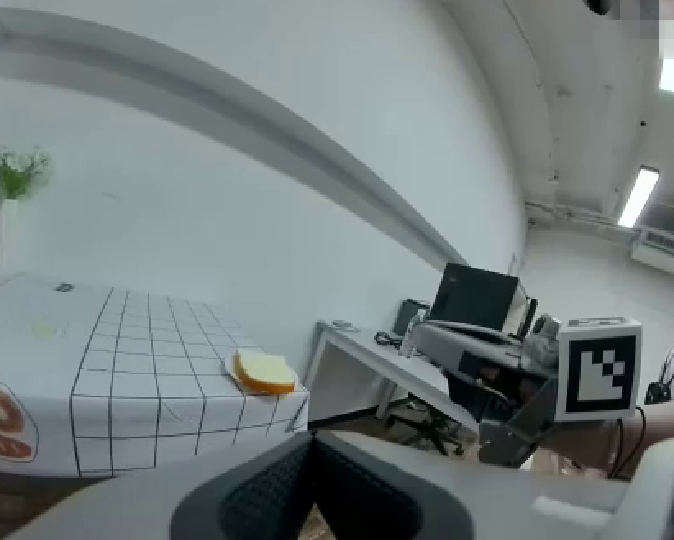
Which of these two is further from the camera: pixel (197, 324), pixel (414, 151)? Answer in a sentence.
I'd go with pixel (414, 151).
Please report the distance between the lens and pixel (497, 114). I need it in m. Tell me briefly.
Somewhere near 2.2 m.
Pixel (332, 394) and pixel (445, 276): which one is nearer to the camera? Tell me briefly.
pixel (445, 276)
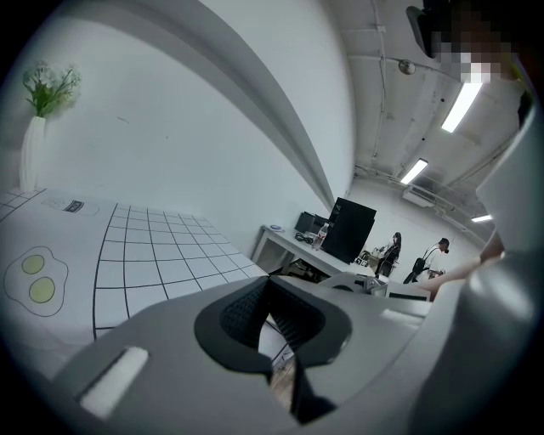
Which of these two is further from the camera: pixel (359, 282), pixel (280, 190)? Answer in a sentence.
I'd go with pixel (280, 190).
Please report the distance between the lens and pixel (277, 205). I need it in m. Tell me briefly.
Somewhere near 1.1 m.
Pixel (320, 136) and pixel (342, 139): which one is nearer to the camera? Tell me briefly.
pixel (320, 136)
